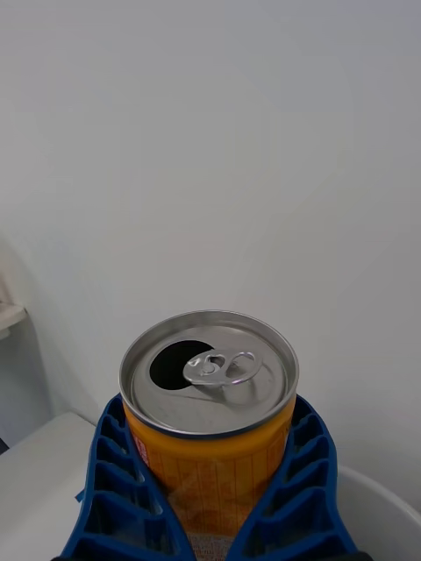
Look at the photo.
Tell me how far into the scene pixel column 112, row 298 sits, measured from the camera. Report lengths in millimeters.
Maybe 433 mm.
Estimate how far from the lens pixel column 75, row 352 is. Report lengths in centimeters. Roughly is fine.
Approximately 60 cm.
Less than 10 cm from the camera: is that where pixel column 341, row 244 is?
no
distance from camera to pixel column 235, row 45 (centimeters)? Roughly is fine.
It's 21 cm away.
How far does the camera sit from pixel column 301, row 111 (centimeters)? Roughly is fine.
Close to 20 cm.
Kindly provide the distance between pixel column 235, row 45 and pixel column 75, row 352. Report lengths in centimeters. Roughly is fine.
The distance is about 53 cm.
